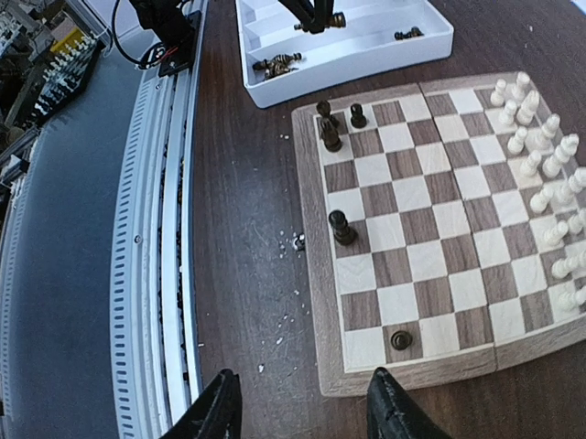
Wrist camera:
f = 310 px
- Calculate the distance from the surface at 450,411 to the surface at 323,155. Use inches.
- 10.4 inches
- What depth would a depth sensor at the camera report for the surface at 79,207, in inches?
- 16.3 inches
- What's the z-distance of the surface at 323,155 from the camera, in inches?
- 11.7 inches
